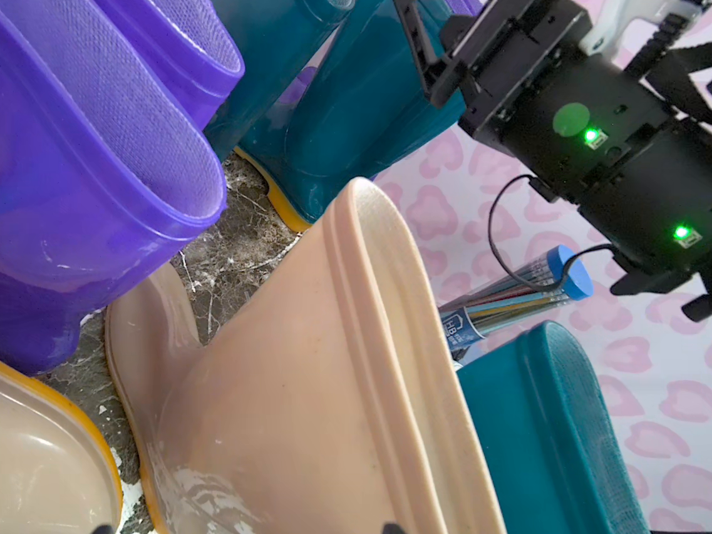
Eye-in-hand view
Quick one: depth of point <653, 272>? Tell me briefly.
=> Estimated at 0.26 m.
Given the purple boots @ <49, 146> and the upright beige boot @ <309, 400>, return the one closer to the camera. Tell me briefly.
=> Closer: the purple boots
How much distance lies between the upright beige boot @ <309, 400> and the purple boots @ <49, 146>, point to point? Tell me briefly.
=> Straight line: 0.14 m.
